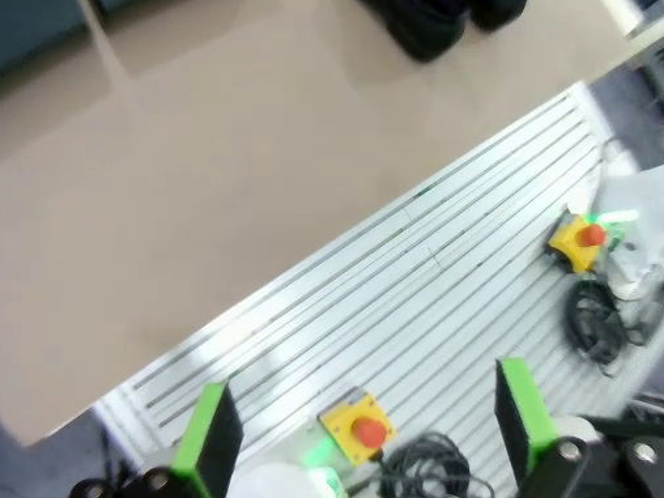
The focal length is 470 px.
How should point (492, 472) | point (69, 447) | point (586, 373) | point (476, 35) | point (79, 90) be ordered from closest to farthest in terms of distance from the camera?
point (79, 90)
point (476, 35)
point (492, 472)
point (586, 373)
point (69, 447)

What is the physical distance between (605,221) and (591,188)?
0.277ft

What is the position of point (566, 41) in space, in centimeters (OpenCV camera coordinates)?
(40.4, -36.4, 70.2)

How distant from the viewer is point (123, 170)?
0.477 meters

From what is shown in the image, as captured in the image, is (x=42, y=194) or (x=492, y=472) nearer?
(x=42, y=194)

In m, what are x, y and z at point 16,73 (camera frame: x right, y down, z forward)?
(-0.377, -0.205, 0.448)

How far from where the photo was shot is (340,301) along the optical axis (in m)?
0.673

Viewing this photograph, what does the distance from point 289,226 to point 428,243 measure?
28.0 cm

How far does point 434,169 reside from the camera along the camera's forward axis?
1.922ft

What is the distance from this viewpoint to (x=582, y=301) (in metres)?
0.784

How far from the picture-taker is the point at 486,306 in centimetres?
74.1

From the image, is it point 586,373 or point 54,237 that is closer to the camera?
point 54,237

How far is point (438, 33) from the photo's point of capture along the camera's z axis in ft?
1.757

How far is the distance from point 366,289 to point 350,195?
0.185 metres

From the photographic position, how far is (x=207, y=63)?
0.518 metres

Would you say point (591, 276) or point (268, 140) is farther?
point (591, 276)

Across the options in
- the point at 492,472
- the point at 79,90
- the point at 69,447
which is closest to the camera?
the point at 79,90

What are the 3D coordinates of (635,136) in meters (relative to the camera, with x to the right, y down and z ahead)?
(1.507, -0.565, 1.983)

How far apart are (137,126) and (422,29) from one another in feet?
1.177

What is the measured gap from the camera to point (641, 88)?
2.052 meters

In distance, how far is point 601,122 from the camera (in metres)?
0.885

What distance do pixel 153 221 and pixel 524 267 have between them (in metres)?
0.599

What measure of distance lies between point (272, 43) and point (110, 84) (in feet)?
0.661
